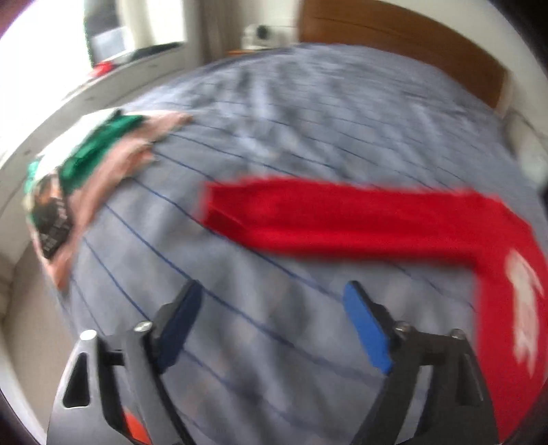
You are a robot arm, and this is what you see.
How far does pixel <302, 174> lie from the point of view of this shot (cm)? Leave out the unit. 24.0
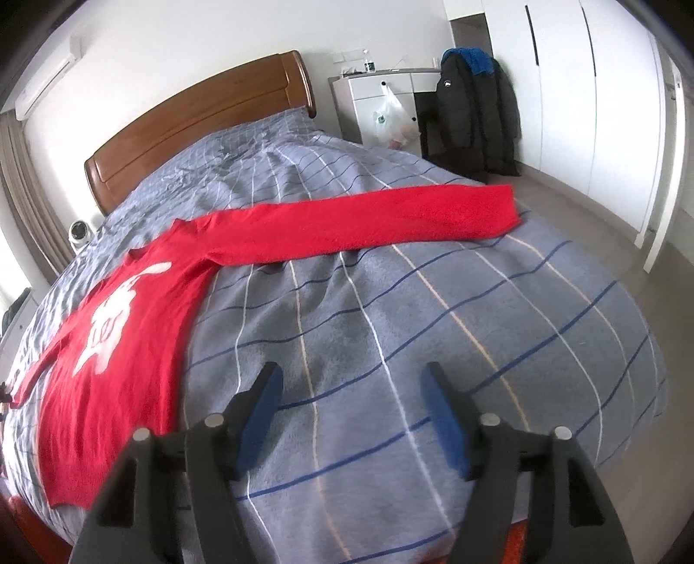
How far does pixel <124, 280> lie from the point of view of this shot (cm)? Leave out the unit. 35.0
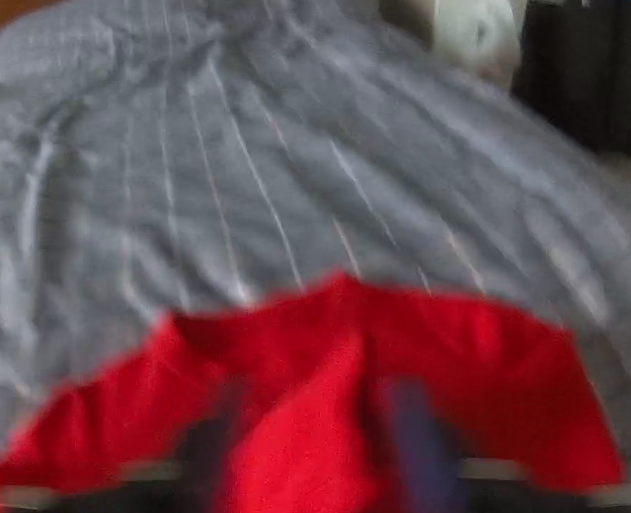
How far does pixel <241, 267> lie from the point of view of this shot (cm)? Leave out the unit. 37.0
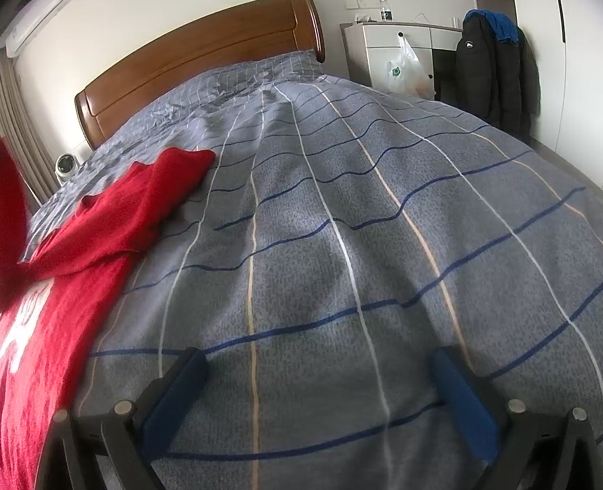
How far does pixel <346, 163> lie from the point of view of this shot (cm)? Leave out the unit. 19.5
